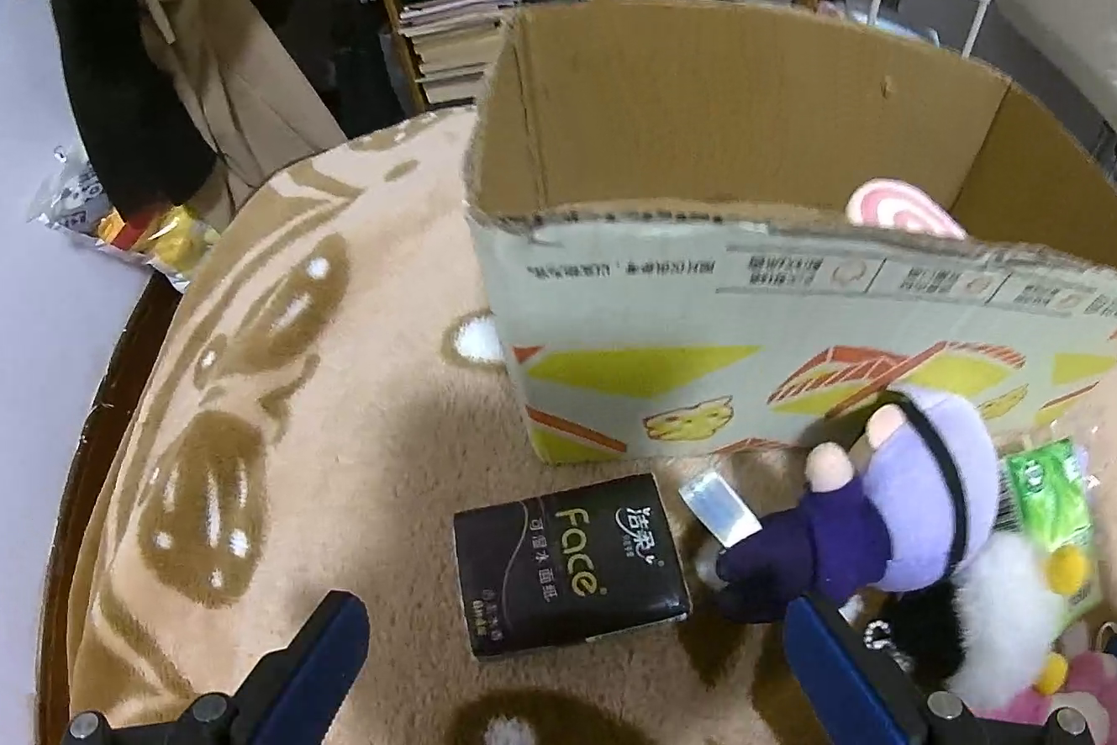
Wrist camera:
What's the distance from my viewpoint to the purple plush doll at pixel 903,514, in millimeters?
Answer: 121 millimeters or so.
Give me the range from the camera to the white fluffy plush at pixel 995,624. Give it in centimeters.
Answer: It's about 11.3 centimeters away.
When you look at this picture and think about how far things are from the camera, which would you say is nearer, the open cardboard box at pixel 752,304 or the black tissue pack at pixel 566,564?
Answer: I'd say the open cardboard box.
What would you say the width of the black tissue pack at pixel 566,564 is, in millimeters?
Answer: The black tissue pack at pixel 566,564: about 45 millimeters.
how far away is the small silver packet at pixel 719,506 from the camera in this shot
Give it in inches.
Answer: Its depth is about 5.2 inches.
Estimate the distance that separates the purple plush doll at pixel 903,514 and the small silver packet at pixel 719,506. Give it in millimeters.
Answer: Approximately 53 millimeters.
